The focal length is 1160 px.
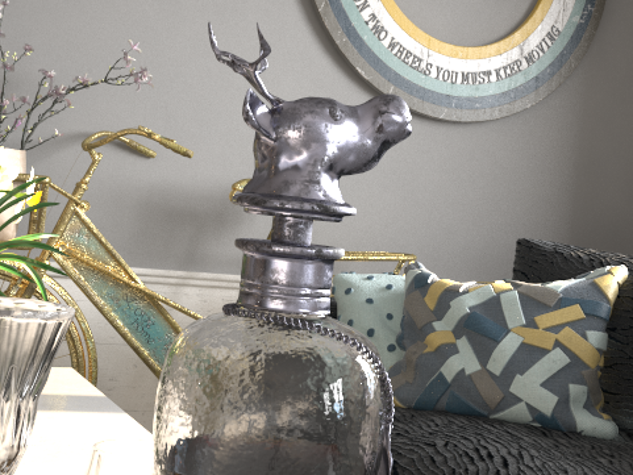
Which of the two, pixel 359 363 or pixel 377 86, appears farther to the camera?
pixel 377 86

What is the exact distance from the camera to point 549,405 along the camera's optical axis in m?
2.33

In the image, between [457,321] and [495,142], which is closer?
[457,321]

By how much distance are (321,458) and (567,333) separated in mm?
1748

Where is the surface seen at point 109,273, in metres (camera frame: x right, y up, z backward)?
(-0.53, -0.09, -3.08)

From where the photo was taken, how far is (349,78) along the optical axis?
139 inches

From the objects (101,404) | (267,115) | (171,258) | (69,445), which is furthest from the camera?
(171,258)

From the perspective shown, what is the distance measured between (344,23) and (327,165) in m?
2.79

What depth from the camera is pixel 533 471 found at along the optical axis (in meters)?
1.97

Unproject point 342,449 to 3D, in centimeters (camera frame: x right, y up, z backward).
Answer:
(2, -13, -71)

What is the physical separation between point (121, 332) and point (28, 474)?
1.87 m

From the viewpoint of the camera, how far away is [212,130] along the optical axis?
3379mm

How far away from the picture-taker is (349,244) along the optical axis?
3.56 metres

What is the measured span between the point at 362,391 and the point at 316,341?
0.14 ft

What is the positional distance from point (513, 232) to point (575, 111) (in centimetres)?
47

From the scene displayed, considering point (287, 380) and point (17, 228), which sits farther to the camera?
point (17, 228)

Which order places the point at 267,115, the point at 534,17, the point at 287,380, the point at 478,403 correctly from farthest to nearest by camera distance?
1. the point at 534,17
2. the point at 478,403
3. the point at 267,115
4. the point at 287,380

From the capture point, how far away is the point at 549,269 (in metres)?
2.75

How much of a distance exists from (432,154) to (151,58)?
0.92 metres

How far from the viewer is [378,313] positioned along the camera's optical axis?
2720 millimetres

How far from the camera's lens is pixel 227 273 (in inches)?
135

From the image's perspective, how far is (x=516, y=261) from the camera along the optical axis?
2.89m

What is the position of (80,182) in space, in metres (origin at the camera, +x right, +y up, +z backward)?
(-0.59, 0.14, -3.05)
